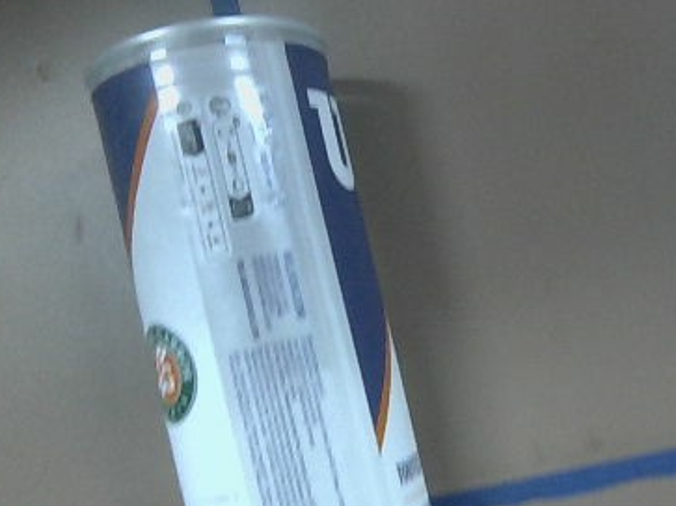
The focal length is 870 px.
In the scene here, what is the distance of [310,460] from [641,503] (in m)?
0.129

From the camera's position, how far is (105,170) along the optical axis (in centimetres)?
32.6

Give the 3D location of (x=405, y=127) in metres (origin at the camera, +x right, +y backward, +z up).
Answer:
(0.024, -0.309, 0.045)

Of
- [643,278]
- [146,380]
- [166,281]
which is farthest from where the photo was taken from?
[146,380]

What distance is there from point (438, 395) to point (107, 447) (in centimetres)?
12.2

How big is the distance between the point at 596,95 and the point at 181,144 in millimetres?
146

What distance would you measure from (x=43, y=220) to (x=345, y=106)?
118 millimetres

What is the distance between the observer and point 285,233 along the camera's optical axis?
0.244 m

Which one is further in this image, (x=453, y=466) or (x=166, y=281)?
(x=453, y=466)

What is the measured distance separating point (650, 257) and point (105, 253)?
19.5 centimetres

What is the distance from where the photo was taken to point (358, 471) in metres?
0.242

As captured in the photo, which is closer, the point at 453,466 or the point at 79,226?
the point at 453,466

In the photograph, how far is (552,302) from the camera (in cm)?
29.8

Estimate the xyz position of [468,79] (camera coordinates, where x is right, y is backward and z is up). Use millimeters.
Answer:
(46, -307, 62)

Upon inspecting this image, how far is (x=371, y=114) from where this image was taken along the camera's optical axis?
1.022 feet

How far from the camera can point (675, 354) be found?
0.953 feet

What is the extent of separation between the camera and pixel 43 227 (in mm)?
328

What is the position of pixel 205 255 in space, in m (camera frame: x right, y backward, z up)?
(-0.036, -0.242, -0.001)

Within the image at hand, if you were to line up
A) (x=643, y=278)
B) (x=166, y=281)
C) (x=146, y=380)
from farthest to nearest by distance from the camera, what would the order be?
(x=146, y=380) > (x=643, y=278) > (x=166, y=281)

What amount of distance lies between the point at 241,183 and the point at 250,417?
2.54 inches

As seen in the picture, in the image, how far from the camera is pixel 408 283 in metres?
0.307

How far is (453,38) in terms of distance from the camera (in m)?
0.308

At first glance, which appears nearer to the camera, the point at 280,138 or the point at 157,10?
the point at 280,138
